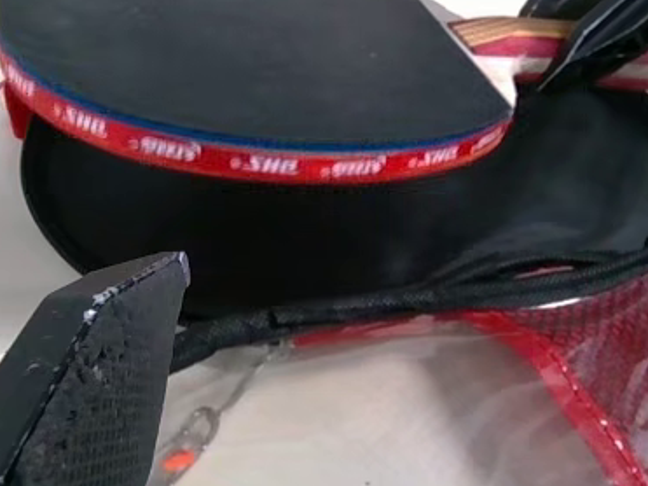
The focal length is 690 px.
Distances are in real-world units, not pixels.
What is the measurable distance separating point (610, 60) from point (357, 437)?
165 millimetres

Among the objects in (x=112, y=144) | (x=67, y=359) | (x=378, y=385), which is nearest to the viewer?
(x=67, y=359)

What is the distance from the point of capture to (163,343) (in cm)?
9.3

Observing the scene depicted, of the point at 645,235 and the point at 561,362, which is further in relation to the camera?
the point at 645,235

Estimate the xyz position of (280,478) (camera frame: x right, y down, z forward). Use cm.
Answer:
(-1.2, 6.8, 20.2)

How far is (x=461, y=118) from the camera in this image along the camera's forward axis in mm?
195

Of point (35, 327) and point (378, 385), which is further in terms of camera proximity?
point (378, 385)

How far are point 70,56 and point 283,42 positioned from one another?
0.060 metres

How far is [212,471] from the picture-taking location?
0.202 metres

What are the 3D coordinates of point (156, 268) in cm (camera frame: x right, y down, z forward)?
(-2.1, 0.3, 9.0)

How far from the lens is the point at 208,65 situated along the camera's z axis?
18.9cm

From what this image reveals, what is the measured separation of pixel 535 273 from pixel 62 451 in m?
0.197

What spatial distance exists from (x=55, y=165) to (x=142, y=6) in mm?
75

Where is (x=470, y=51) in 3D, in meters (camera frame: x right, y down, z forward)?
(0.051, -0.066, 0.234)

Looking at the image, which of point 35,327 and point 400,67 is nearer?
point 35,327

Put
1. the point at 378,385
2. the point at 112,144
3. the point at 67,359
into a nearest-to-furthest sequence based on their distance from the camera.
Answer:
the point at 67,359 → the point at 112,144 → the point at 378,385

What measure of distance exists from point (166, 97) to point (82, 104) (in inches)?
0.80

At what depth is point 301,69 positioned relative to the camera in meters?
0.195

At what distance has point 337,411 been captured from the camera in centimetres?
21.5

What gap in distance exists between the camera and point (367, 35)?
0.225 m

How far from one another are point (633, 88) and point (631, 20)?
5.2 cm

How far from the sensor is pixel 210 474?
0.201 metres

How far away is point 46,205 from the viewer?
24.1 centimetres
